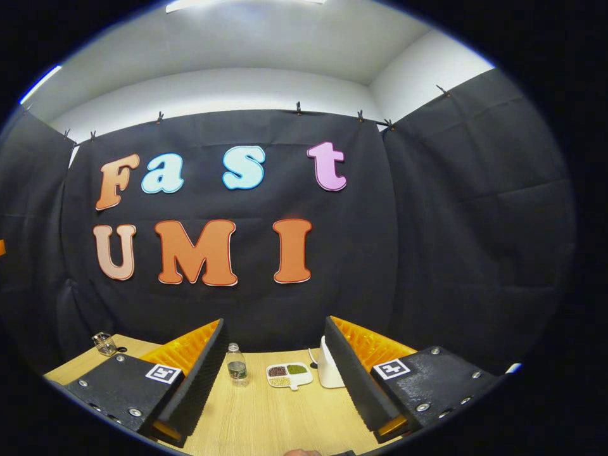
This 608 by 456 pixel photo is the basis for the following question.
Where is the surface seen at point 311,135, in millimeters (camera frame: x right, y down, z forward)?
(54, -503, 883)

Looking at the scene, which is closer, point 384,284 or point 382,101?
point 384,284

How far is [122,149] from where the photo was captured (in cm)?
64.4

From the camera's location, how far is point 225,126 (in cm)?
79.4

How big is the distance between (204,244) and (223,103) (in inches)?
38.28

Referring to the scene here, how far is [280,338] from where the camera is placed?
0.768m

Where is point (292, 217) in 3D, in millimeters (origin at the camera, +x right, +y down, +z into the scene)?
(-47, -48, 824)

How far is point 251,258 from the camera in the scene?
2.521 ft

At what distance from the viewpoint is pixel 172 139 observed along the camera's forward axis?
726 mm

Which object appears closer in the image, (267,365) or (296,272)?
(267,365)

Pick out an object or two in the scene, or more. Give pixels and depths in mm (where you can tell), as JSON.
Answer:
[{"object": "table", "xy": [271, 421]}, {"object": "bottle", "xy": [237, 366], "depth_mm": 420}]

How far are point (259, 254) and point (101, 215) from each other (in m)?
0.810

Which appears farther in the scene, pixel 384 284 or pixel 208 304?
pixel 384 284

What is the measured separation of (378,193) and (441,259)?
455 millimetres

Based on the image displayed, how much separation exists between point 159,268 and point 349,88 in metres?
2.082

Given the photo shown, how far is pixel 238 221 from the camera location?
2.497 feet

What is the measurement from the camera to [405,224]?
34.78 inches

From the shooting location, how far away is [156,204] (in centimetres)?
68.0
